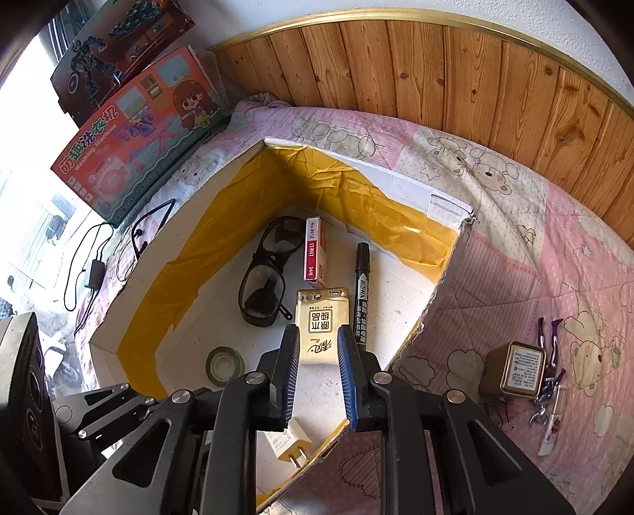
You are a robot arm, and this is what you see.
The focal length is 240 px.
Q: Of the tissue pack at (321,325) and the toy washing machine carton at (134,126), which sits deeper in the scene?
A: Looks like the toy washing machine carton.
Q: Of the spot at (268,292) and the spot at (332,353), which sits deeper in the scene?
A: Looks like the spot at (268,292).
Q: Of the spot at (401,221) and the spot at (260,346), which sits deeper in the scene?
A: Looks like the spot at (260,346).
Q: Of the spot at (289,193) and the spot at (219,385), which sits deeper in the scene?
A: Looks like the spot at (289,193).
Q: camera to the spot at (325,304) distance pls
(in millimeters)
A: Depth: 231 millimeters.
